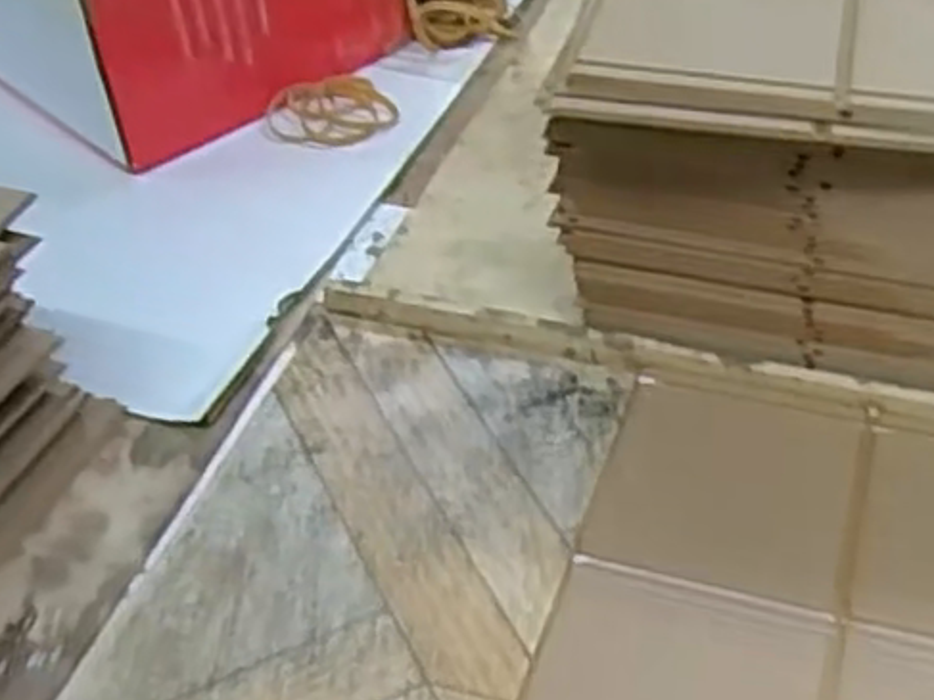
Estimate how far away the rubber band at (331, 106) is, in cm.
77.3
